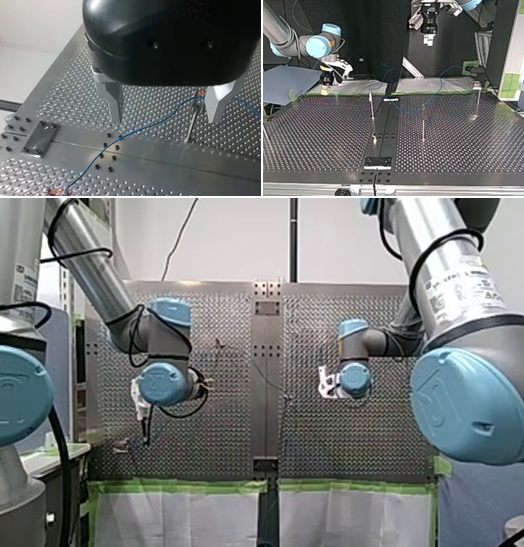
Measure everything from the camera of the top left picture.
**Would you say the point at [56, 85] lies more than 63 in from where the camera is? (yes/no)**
no

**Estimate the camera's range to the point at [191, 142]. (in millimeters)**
~609 mm

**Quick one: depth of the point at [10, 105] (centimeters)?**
~72.8 cm

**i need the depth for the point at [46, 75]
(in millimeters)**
~781 mm

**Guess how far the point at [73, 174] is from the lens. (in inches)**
~21.5 in

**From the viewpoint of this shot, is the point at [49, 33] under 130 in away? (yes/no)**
yes

